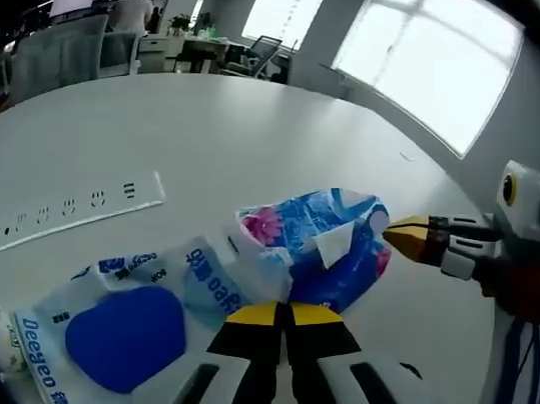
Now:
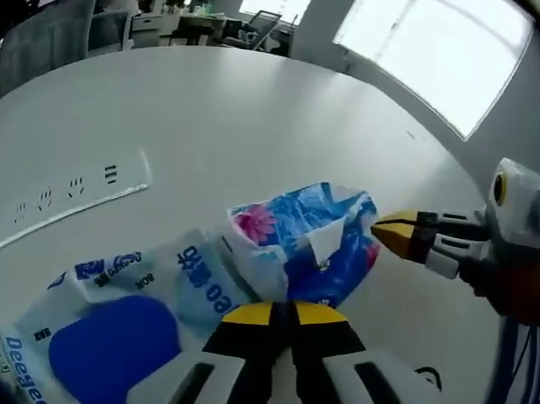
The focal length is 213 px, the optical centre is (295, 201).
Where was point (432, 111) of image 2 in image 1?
[429, 132]
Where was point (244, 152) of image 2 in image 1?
[249, 174]
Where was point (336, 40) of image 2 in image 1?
[334, 65]
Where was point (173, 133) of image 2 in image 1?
[185, 155]
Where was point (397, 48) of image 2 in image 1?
[393, 71]
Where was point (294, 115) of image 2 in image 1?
[294, 141]
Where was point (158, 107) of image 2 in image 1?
[170, 130]
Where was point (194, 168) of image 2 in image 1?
[205, 187]
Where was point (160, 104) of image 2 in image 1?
[171, 127]
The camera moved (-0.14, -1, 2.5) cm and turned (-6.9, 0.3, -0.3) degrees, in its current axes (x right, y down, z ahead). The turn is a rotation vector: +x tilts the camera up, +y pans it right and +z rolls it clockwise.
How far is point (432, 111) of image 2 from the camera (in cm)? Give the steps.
In image 1: (429, 132)
Lens distortion: too large to triangulate
Depth ~ 129.9 cm
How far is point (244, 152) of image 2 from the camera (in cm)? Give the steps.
In image 1: (249, 174)
Lens distortion: small
Without the rotation = (249, 174) rotated by (6.9, -0.3, 0.3) degrees = (247, 147)
Shift in y = 147 - 152 = -5 px, too small to triangulate
Depth ~ 23.6 cm
